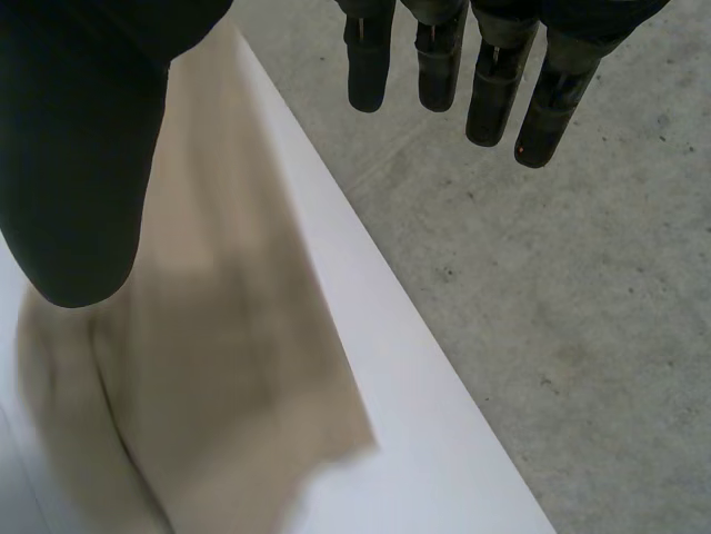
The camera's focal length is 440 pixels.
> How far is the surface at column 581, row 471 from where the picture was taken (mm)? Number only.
593
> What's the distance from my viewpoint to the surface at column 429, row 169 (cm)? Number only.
66.7
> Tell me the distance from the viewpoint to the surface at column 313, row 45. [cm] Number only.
75.1
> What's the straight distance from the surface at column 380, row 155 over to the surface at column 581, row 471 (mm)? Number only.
542
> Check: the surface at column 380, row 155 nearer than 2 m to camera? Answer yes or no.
yes
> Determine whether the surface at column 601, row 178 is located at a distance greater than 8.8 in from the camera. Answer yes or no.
yes
